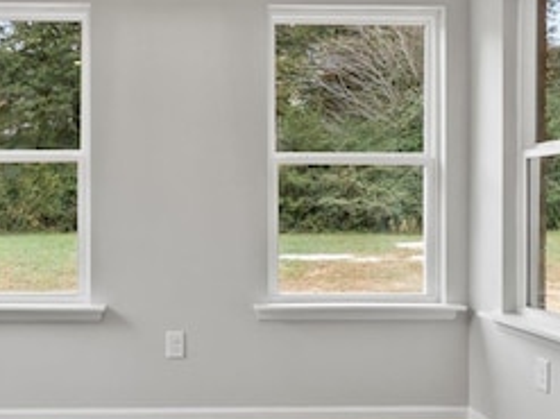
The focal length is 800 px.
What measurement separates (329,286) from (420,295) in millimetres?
461

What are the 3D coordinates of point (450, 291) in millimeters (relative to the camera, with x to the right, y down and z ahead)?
(828, 409, 4169)

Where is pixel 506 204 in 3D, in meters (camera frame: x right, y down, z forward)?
(1.01, -0.02, 3.83)

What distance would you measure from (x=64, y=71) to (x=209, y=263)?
1.20 m

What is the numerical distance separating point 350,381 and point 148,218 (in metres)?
1.29

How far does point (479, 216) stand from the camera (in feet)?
13.4

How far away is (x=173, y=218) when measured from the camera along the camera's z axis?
3.92m

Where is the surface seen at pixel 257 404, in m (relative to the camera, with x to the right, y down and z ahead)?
(-0.12, 0.97, 4.00)

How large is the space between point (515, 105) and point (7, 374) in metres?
2.71

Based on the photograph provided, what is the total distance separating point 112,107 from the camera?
385cm

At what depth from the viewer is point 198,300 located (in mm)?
3952

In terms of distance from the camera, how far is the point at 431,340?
4145 mm

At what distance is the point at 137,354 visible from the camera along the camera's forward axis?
12.8 ft

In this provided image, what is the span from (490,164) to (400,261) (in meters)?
0.66

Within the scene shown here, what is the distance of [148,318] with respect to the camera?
390 centimetres

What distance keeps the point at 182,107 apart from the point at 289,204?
724mm

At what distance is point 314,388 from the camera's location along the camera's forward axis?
405cm

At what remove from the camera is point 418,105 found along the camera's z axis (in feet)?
13.8
